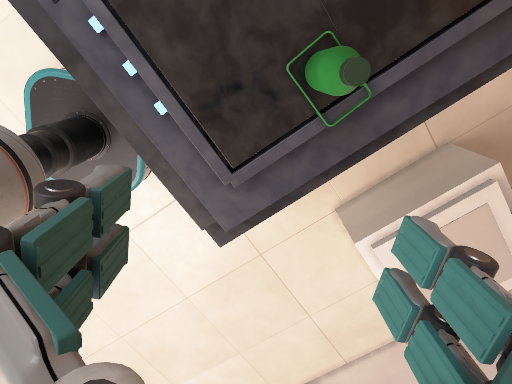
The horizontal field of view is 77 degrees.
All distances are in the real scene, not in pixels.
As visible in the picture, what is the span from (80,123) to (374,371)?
195.5 centimetres

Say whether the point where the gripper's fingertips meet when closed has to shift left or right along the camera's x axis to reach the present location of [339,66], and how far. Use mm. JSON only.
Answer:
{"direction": "right", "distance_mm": 98}

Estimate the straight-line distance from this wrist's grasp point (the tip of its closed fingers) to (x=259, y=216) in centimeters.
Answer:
52.5

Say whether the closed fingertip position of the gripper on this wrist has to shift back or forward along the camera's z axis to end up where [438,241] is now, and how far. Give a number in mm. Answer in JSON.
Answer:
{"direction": "back", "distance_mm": 26}

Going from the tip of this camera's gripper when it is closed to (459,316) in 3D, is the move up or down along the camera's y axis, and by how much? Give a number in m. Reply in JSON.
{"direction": "down", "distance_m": 0.019}

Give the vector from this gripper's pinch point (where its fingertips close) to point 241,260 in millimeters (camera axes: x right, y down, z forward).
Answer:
(-80, 344, 1557)

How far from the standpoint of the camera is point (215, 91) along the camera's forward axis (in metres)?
0.54

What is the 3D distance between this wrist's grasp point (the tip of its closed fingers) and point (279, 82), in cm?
43.8

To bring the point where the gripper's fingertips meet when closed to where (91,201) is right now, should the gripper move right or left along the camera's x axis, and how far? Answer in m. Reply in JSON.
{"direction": "left", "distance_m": 0.056}

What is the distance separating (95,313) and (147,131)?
164.2 cm

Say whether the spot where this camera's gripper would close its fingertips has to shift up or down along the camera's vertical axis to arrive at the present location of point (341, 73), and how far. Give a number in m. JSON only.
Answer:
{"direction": "up", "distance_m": 0.157}

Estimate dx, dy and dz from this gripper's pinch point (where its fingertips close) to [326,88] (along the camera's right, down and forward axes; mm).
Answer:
(92, -160, 281)

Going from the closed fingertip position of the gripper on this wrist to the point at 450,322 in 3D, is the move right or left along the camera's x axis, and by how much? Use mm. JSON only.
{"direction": "right", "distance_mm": 62}

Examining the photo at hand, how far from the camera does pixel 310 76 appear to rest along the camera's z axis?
18.93 inches

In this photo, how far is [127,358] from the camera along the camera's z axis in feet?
6.40

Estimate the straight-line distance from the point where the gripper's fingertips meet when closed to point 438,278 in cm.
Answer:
7.1

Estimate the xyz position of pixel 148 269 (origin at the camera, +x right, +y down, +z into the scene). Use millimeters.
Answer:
(-579, 418, 1721)

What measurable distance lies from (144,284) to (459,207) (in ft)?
5.09

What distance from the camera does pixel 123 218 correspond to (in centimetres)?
161.0

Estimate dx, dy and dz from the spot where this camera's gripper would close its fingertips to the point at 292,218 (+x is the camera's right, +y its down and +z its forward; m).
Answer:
(0.182, 0.113, 1.469)
